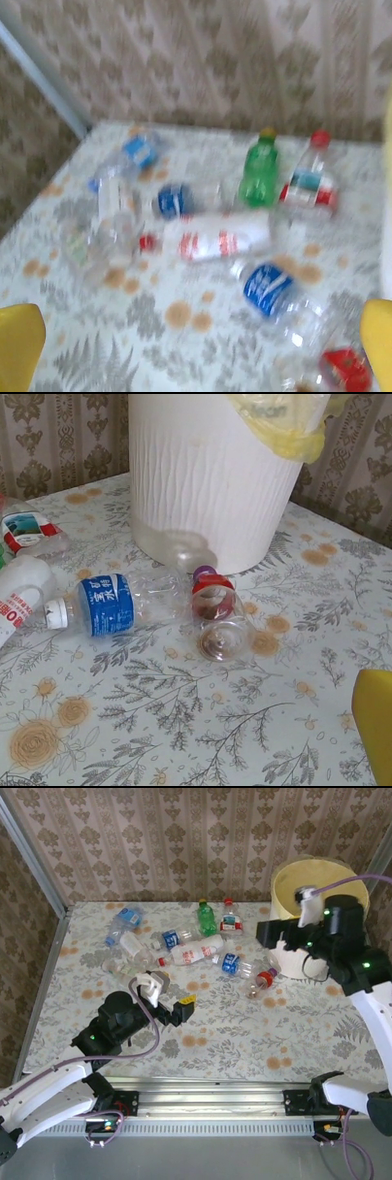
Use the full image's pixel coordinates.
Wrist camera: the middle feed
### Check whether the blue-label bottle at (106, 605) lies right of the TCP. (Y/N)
N.

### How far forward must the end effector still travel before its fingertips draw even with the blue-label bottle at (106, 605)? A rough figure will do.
~10 in.

